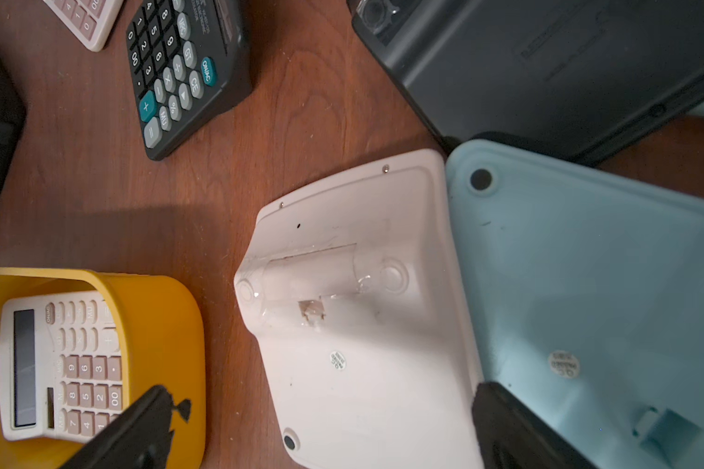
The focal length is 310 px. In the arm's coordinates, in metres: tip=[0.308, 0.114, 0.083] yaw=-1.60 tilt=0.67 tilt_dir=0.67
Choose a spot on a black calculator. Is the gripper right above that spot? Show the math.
Black calculator: pixel (188, 35)
Going straight down, the gripper lands at: (373, 357)
Error right in the picture ~ -0.134 m
Error up in the picture ~ 0.172 m
Picture right, in the arm's axes = (cos(yaw), sin(yaw)) = (cos(-1.60), sin(-1.60)) = (-0.029, -1.000)
Picture up, in the arm's axes = (-sin(yaw), cos(yaw)) = (1.000, -0.029)
Move = error right * picture right + error up * picture up = -0.134 * (-0.029, -1.000) + 0.172 * (1.000, -0.029) = (0.176, 0.129) m
Target = tip + move = (0.308, 0.114) + (0.176, 0.129) = (0.484, 0.243) m
Distance to move = sqrt(0.176**2 + 0.129**2) = 0.218 m
Lined up (within 0.02 m)? 0.218 >= 0.02, so no
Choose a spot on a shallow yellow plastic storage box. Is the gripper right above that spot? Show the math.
Shallow yellow plastic storage box: pixel (153, 306)
Going straight down, the gripper lands at: (373, 357)
Error right in the picture ~ -0.142 m
Error up in the picture ~ 0.006 m
Picture right, in the arm's axes = (cos(yaw), sin(yaw)) = (cos(-1.60), sin(-1.60)) = (-0.029, -1.000)
Picture up, in the arm's axes = (-sin(yaw), cos(yaw)) = (1.000, -0.029)
Move = error right * picture right + error up * picture up = -0.142 * (-0.029, -1.000) + 0.006 * (1.000, -0.029) = (0.010, 0.142) m
Target = tip + move = (0.308, 0.114) + (0.010, 0.142) = (0.318, 0.256) m
Distance to move = sqrt(0.010**2 + 0.142**2) = 0.142 m
Lined up (within 0.02 m)? 0.142 >= 0.02, so no
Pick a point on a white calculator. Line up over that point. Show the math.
White calculator: pixel (60, 385)
Going straight down, the gripper lands at: (373, 357)
Error right in the picture ~ -0.256 m
Error up in the picture ~ -0.065 m
Picture right, in the arm's axes = (cos(yaw), sin(yaw)) = (cos(-1.60), sin(-1.60)) = (-0.029, -1.000)
Picture up, in the arm's axes = (-sin(yaw), cos(yaw)) = (1.000, -0.029)
Move = error right * picture right + error up * picture up = -0.256 * (-0.029, -1.000) + (-0.065) * (1.000, -0.029) = (-0.058, 0.258) m
Target = tip + move = (0.308, 0.114) + (-0.058, 0.258) = (0.250, 0.372) m
Distance to move = sqrt((-0.058)**2 + 0.258**2) = 0.264 m
Lined up already (within 0.02 m)? 0.264 >= 0.02, so no
